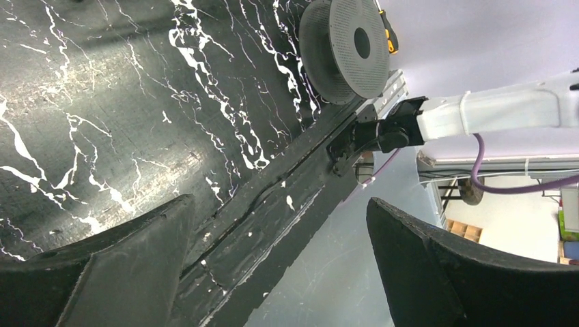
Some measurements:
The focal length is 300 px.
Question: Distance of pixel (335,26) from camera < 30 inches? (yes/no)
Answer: Yes

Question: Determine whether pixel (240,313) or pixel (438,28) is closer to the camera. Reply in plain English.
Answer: Pixel (240,313).

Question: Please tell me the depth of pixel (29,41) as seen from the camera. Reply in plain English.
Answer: Depth: 10 inches.

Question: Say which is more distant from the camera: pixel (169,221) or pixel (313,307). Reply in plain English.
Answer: Pixel (313,307), by depth.

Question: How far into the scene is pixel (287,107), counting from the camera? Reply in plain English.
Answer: Looks like 19 inches.

